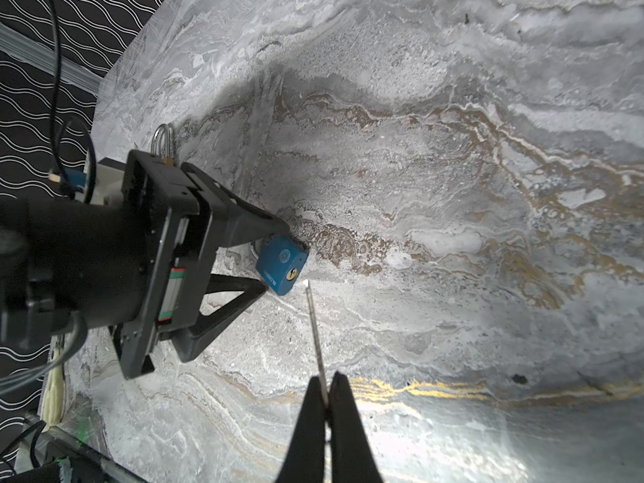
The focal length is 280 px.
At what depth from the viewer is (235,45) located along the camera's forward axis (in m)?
0.34

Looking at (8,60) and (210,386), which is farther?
(8,60)

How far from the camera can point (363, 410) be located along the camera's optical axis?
173 millimetres

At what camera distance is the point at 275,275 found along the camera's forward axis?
214mm

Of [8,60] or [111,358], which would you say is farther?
[8,60]

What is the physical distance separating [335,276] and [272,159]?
0.13 metres

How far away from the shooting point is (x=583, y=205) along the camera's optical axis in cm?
12.6

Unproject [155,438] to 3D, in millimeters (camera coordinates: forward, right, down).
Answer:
(301, -173, 192)

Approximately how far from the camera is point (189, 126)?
376 mm

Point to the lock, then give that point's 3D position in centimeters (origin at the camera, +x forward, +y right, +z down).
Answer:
(282, 267), at (21.2, -3.0, 1.8)

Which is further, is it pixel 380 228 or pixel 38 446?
pixel 38 446

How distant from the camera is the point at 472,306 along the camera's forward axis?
14.7 cm

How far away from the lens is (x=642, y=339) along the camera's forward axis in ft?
0.36

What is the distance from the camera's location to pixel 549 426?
0.400 ft

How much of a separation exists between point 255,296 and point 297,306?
34mm

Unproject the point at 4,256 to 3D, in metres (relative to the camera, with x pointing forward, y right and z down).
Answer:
(0.101, -0.112, 0.005)

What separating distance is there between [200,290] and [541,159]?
188 mm

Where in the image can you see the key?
[314, 331]

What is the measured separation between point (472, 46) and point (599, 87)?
7.1 centimetres
